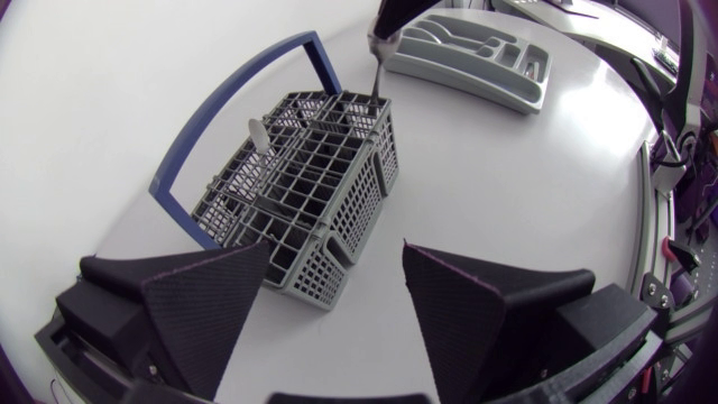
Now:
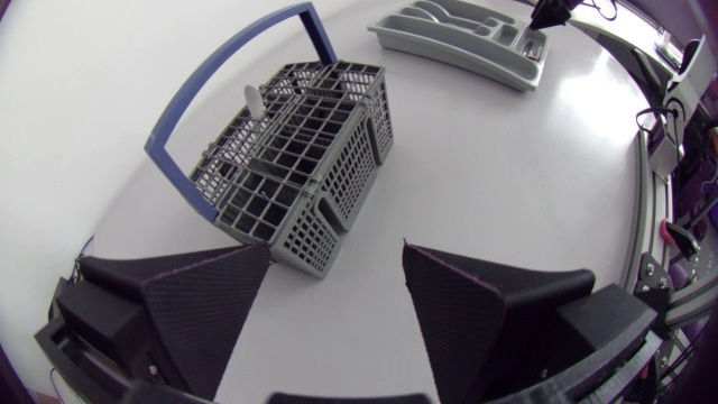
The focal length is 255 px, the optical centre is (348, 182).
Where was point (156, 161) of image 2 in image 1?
[161, 203]
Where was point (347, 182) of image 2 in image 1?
[354, 218]
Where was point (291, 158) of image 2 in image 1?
[298, 199]
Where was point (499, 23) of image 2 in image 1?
[501, 42]
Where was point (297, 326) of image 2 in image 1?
[305, 356]
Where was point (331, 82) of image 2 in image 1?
[337, 115]
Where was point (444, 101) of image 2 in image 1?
[449, 127]
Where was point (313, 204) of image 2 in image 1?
[322, 245]
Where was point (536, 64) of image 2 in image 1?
[539, 85]
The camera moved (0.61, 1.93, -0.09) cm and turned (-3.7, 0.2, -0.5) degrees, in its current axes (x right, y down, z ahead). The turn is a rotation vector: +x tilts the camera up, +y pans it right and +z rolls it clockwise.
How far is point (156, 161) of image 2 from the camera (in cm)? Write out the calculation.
Same point in image 1: (161, 203)
Lens distortion: too large to triangulate
Depth by eye ≈ 13.3 cm
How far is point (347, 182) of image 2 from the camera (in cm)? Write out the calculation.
Same point in image 1: (354, 218)
Lens distortion: small
Without the rotation = (354, 218) rotated by (3.7, -0.2, 0.5) degrees = (353, 201)
Shift in y = 201 − 182 = 19 px
Pixels from centre = 201 − 182 = 19 px
Depth = (focal length × move down − pixels from centre × move ahead) ÷ shift = (255 × 1.93 − 19 × (-0.09)) ÷ 19 = (492.15 − (-1.71)) ÷ 19 = 493.86 ÷ 19 = 26.0 cm
